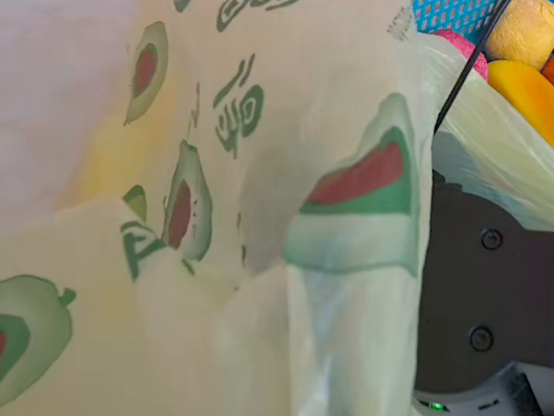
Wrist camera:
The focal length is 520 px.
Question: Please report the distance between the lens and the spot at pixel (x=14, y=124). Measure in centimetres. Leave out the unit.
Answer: 38.3

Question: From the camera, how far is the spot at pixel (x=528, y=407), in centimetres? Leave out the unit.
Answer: 14.9

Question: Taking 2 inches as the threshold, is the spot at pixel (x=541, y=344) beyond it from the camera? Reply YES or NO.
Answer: YES

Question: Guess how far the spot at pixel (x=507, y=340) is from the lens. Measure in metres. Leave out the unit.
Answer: 0.134

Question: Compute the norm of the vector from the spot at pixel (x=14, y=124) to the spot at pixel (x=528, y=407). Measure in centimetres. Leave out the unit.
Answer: 35.9

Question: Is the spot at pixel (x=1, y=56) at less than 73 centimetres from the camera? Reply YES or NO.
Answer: YES

